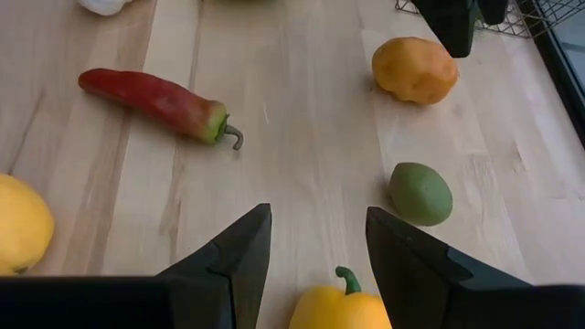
(1) Which gripper-frame move puts the fingers right at the yellow pepper (inches)? Round it. Format: JSON Count right and up and forward as positive.
Solution: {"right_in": 0, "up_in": -3, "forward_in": 1}
(2) The small green fruit, left or right of the fingertips, and how much (inches)? Round it. Format: JSON Use signs: + is right.
Solution: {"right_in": 4}
(3) Would the small green fruit remain out ahead of the end effector after it moves 10 inches forward? Format: JSON
Solution: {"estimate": false}
